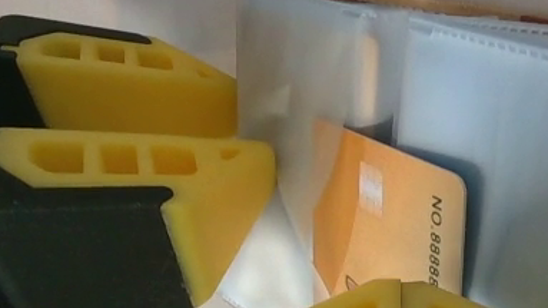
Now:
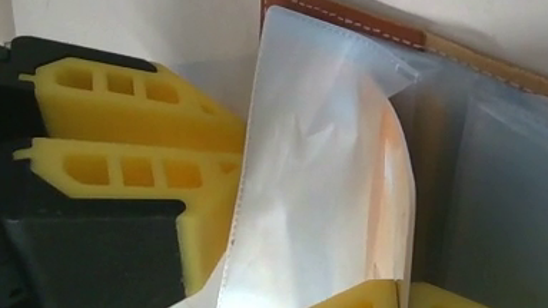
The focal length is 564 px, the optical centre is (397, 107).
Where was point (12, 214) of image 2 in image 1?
moved
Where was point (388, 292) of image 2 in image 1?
on the gripper
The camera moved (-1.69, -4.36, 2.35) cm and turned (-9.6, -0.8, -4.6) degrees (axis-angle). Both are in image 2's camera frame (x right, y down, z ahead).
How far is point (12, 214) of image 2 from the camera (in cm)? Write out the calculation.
Match in image 1: it moved, so can't triangulate
Depth ≈ 11.6 cm
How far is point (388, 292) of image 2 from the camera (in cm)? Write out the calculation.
Match in image 1: it moves with the camera, so can't triangulate
Depth ≈ 8.5 cm
